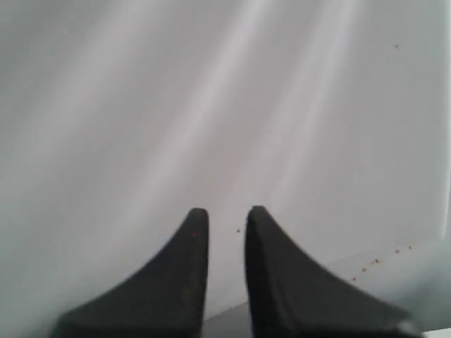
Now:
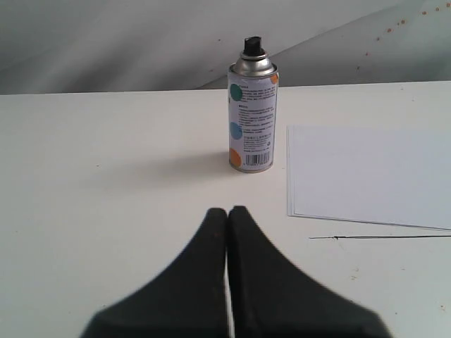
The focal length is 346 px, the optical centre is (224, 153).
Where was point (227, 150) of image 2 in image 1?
out of view
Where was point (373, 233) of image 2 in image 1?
out of view
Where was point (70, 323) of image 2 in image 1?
out of view
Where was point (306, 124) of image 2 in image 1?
out of view
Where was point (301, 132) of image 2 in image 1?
out of view
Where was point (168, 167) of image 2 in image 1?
out of view
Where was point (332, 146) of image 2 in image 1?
out of view
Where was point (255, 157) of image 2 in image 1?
out of view
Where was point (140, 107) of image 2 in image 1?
out of view
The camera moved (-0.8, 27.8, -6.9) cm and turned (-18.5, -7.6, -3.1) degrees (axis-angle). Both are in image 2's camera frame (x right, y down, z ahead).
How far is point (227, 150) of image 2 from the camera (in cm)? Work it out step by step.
In image 1: out of view, so can't triangulate
Depth by eye ~ 50.6 cm
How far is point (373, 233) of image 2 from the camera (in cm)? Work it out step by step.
In image 1: out of view, so can't triangulate
Depth by eye ~ 36.2 cm
